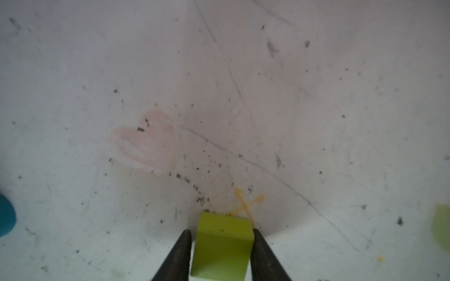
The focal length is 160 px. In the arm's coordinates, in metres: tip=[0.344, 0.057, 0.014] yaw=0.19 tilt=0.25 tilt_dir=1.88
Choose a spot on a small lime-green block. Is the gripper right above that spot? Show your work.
Small lime-green block: at (225, 236)
Where the gripper would land: (218, 239)
Gap right in the image ≈ 0.004 m
Gap up in the image ≈ 0.011 m
Image right, in the arm's axes = (cos(yaw), sin(yaw)) = (cos(0.19), sin(0.19)) = (0.982, 0.189)
Image up, in the arm's axes = (-sin(yaw), cos(yaw)) = (-0.189, 0.982)
Move = gap right × image right + gap up × image up = 0.004 × (0.982, 0.189) + 0.011 × (-0.189, 0.982) = (0.002, 0.012) m
New position = tip + move = (0.344, 0.057) + (0.002, 0.012) = (0.346, 0.069) m
Distance to move = √(0.002² + 0.012²) = 0.012 m
Lined up (within 0.02 m)? 0.012 < 0.02, so yes
